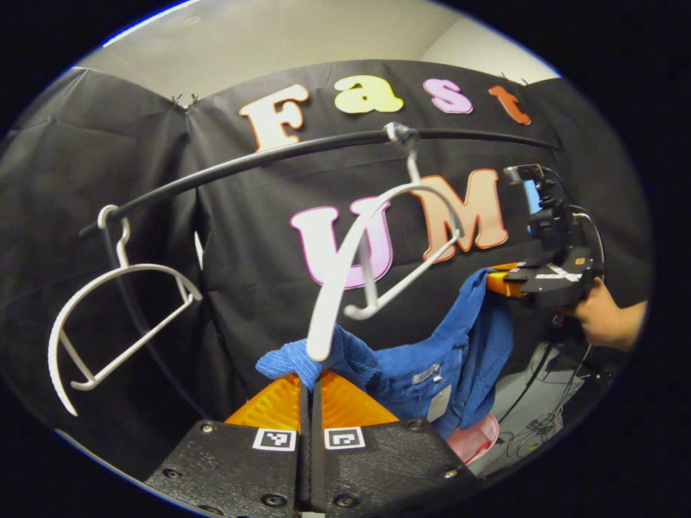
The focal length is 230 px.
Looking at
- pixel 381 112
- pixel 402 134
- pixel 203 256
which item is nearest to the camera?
pixel 402 134

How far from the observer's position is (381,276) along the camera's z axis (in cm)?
75.2

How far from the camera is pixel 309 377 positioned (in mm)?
109

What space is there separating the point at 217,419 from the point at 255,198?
3.061 feet

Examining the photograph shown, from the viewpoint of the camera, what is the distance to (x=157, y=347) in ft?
1.438

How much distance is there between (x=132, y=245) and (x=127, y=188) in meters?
0.169

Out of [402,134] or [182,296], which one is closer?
[402,134]

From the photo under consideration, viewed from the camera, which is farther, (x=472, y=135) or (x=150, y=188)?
(x=150, y=188)

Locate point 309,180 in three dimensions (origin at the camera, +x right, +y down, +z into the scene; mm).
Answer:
(-106, -280, 674)

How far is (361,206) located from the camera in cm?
69.0

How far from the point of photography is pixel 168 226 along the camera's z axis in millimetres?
536

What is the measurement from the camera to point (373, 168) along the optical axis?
664 millimetres

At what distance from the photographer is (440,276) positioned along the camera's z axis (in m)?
0.750

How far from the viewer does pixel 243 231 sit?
70.4cm

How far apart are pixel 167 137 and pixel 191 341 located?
80.4 centimetres

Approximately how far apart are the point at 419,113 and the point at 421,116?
1.4 centimetres

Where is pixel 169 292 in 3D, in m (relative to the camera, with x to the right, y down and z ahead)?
(-0.515, 0.112, 0.529)

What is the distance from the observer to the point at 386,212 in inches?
28.28

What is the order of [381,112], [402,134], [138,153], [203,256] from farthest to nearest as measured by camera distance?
[203,256]
[381,112]
[138,153]
[402,134]

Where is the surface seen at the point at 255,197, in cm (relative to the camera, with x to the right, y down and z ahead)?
(-28.8, -23.1, 68.4)

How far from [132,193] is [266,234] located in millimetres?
445

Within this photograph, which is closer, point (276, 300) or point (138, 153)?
point (138, 153)

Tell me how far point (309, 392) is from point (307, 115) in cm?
78.4
